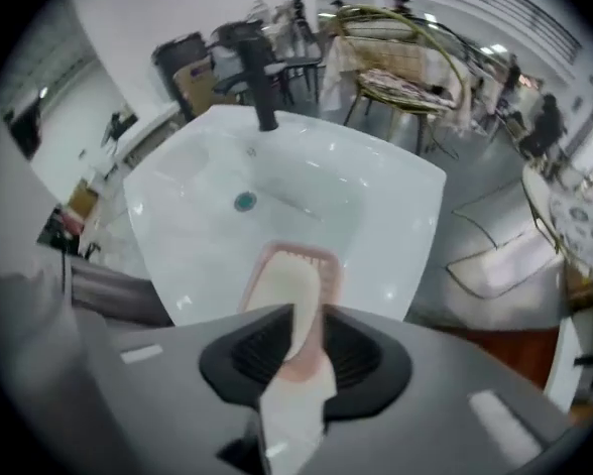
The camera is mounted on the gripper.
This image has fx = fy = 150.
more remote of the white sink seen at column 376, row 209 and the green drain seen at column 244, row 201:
green drain
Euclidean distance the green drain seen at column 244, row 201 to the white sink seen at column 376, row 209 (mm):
305
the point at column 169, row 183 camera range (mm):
383
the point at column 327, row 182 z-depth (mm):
236
